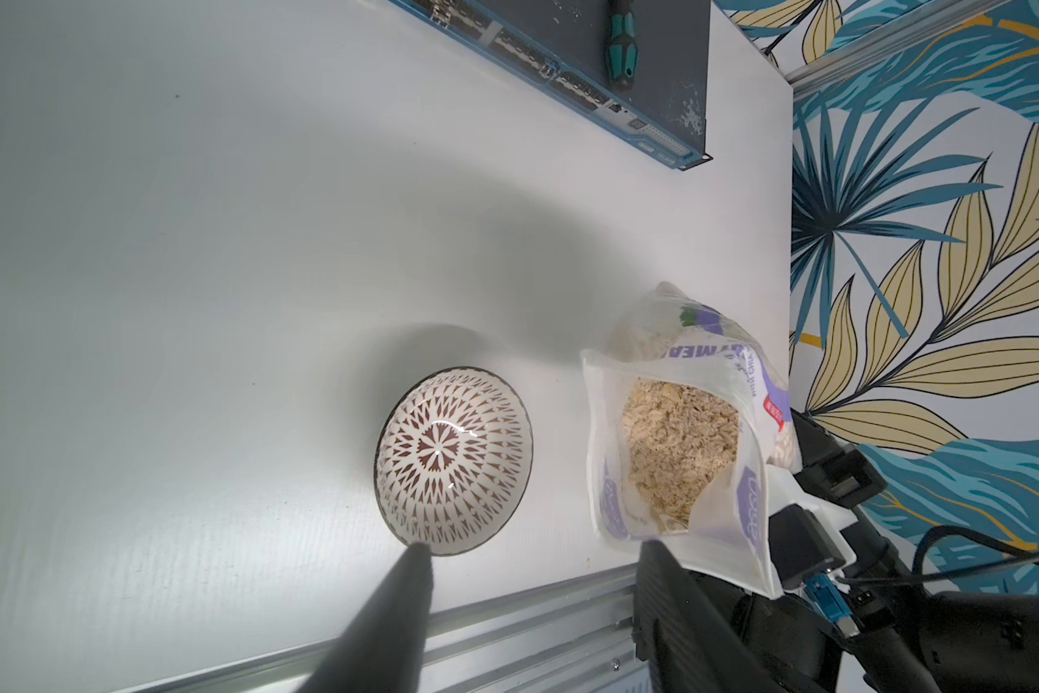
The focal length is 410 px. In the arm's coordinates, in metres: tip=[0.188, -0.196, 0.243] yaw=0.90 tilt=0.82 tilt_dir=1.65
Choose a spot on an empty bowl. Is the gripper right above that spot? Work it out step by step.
Empty bowl: at (452, 461)
Spot straight below the gripper: (323, 421)
Error right in the image ≈ 0.088 m
Error up in the image ≈ -0.035 m
Image right, in the arm's axes = (cos(yaw), sin(yaw)) = (cos(0.90), sin(0.90)) = (0.622, 0.783)
Image up, in the arm's axes = (-sin(yaw), cos(yaw)) = (-0.783, 0.622)
Move = error right * image right + error up * image up = 0.088 * (0.622, 0.783) + (-0.035) * (-0.783, 0.622) = (0.082, 0.047) m
New position = tip + move = (0.188, -0.196) + (0.082, 0.047) = (0.270, -0.149) m
Distance to move = sqrt(0.082^2 + 0.047^2) = 0.095 m
Lined up (within 0.02 m)? 0.095 >= 0.02, so no
